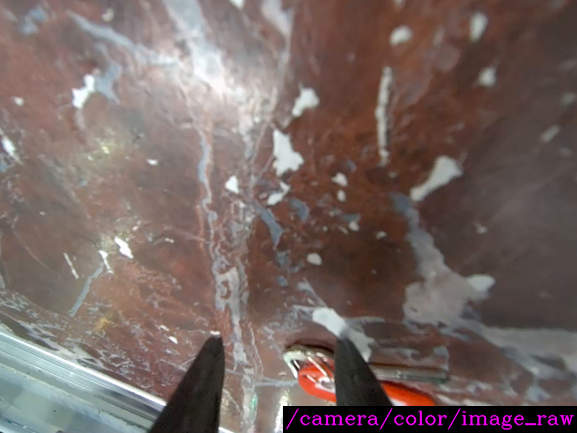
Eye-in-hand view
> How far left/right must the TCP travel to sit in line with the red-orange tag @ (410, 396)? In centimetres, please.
Looks like 4.7 cm right.
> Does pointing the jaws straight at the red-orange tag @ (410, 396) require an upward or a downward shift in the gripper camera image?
Down.
